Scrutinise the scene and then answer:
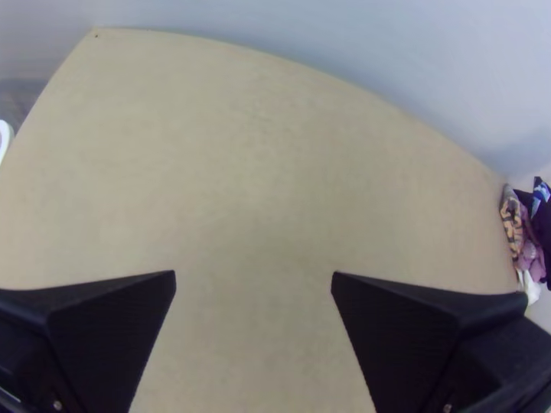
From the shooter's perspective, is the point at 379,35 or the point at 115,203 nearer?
the point at 115,203

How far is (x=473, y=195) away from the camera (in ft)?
1.50

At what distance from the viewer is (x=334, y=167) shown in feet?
1.10

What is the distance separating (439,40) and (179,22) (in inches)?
17.38

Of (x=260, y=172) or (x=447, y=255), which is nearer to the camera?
(x=260, y=172)

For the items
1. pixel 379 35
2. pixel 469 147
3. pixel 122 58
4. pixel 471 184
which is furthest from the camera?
pixel 469 147

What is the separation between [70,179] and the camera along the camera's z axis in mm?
220

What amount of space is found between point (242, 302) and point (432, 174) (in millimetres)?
392

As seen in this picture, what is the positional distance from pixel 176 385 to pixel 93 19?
54.5 cm

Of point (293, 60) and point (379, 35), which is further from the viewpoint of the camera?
point (293, 60)

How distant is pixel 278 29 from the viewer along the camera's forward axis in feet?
1.17

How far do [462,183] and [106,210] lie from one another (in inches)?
24.03

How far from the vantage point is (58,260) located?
191 mm

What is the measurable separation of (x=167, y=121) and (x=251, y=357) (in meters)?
0.28

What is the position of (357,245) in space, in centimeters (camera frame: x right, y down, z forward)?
(10.0, 4.7, 30.8)

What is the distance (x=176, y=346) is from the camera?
207 millimetres

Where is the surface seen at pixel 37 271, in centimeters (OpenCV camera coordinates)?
(-23.7, 6.6, 17.8)

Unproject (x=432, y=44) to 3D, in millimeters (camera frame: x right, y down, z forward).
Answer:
(283, -282, 338)

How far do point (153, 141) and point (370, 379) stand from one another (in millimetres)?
290

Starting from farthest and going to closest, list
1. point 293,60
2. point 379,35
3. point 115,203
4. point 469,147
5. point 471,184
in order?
1. point 469,147
2. point 471,184
3. point 293,60
4. point 379,35
5. point 115,203

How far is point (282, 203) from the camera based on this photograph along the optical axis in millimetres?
292

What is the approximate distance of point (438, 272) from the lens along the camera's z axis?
344 mm

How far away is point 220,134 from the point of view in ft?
0.98
